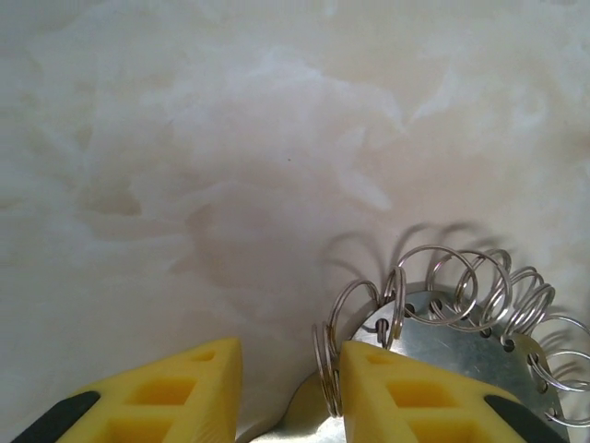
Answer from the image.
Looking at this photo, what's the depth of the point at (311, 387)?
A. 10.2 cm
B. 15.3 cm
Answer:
A
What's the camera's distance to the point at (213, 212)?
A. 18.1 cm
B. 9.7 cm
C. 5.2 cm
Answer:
B
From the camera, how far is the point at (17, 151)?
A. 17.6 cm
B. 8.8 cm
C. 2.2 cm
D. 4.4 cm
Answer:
B
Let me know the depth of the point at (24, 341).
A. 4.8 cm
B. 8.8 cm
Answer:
B
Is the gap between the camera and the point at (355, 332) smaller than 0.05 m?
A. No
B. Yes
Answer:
A
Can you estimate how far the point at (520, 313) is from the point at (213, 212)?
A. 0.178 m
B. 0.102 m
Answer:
B
